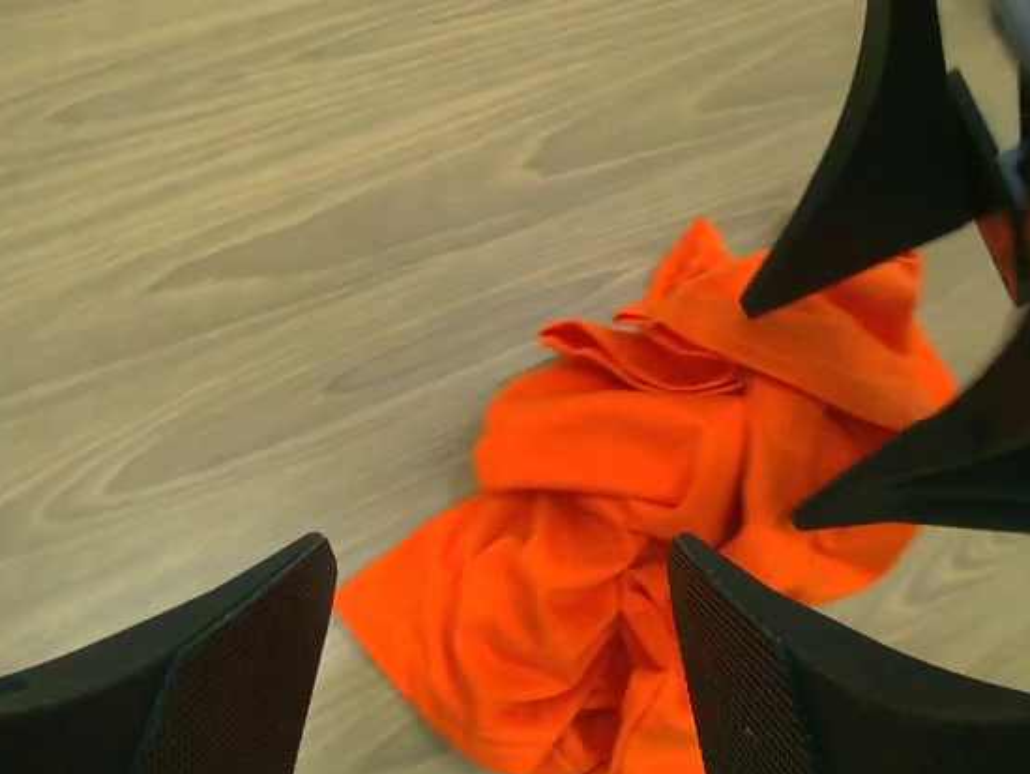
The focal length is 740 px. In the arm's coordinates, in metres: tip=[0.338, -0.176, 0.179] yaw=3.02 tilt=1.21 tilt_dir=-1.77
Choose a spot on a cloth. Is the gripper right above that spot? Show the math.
Cloth: pixel (515, 619)
Where the gripper would land: (435, 614)
Offset right in the image ≈ 0.029 m
Offset up in the image ≈ -0.004 m
Image right, in the arm's axes = (cos(yaw), sin(yaw)) = (cos(3.02), sin(3.02)) = (-0.993, 0.121)
Image up, in the arm's axes = (-sin(yaw), cos(yaw)) = (-0.121, -0.993)
Move = offset right * image right + offset up * image up = 0.029 * (-0.993, 0.121) + (-0.004) * (-0.121, -0.993) = (-0.028, 0.007) m
Target = tip + move = (0.338, -0.176) + (-0.028, 0.007) = (0.310, -0.169) m
Distance to move = sqrt((-0.028)^2 + 0.007^2) = 0.029 m
Lined up (within 0.02 m)? 0.029 >= 0.02, so no
